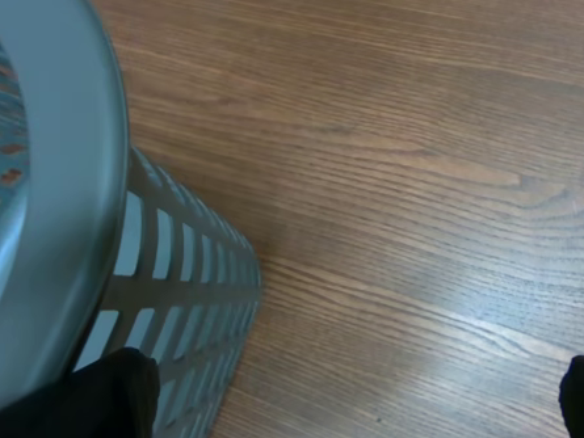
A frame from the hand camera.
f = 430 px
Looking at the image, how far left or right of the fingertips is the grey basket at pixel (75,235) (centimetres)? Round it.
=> left: 5 cm
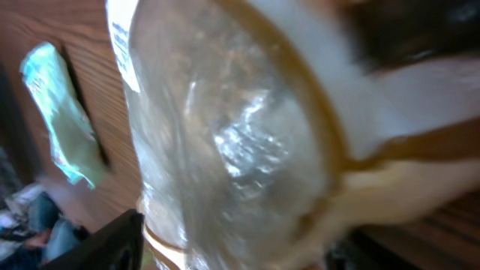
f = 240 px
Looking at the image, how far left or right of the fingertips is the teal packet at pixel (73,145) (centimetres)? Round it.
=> left: 14 cm
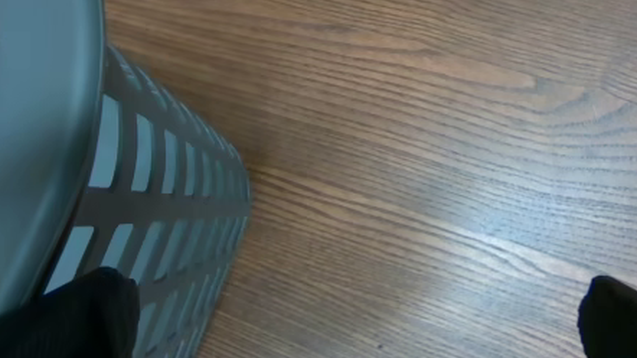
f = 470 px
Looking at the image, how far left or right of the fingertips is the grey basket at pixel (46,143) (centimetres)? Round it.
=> left: 5 cm
